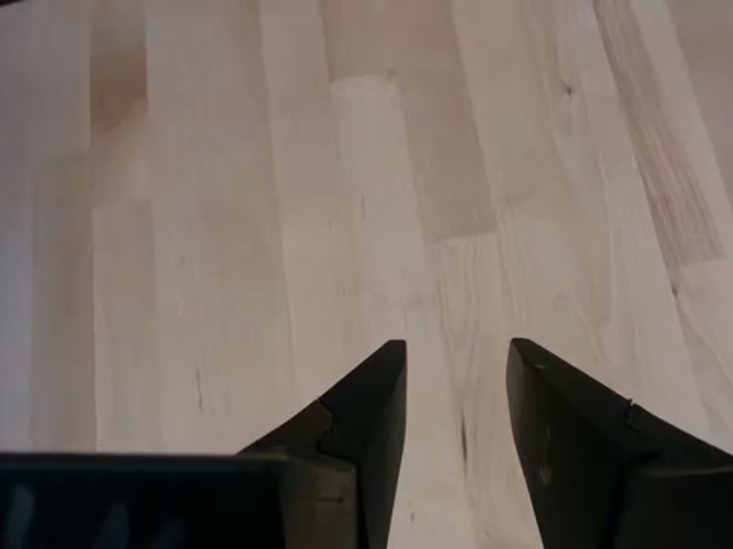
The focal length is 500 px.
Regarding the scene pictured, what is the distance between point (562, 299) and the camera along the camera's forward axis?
289 mm

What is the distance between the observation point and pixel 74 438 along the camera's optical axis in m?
0.341

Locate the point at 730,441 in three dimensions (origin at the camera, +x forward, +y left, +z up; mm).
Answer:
(253, -201, -93)

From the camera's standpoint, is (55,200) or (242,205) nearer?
(242,205)

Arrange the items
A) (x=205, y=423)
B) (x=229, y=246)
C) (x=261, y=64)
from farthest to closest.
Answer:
(x=261, y=64)
(x=229, y=246)
(x=205, y=423)

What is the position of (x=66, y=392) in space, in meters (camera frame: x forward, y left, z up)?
(0.349, 0.201, -0.080)

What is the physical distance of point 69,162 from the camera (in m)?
0.390

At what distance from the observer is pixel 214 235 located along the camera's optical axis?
350 millimetres

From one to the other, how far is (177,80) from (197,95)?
2.3cm

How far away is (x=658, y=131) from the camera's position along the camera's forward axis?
0.975ft

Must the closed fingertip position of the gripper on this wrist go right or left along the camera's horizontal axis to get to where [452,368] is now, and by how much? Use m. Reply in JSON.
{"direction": "right", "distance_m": 0.032}

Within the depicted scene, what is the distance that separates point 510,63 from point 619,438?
32.2 centimetres

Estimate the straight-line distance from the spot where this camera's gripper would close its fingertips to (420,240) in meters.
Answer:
0.213

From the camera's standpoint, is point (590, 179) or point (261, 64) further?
point (261, 64)

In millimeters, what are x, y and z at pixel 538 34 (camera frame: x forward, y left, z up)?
(329, -118, 165)

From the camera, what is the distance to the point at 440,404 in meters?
0.292

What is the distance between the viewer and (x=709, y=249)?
0.276 meters

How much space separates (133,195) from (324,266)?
155mm

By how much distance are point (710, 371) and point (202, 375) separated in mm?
309

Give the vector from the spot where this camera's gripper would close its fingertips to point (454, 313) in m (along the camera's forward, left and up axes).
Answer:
(0.194, -0.034, -0.004)

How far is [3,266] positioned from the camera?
1.253ft

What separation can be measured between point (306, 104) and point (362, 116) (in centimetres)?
4.3

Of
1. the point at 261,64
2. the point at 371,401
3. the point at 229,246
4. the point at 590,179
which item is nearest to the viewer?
the point at 371,401

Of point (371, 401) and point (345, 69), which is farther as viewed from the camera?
point (345, 69)

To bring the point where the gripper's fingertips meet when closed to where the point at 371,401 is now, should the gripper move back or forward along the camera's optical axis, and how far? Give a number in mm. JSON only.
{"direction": "back", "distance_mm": 33}

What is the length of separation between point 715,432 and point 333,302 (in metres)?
0.235

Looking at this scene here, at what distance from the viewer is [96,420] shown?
13.39 inches
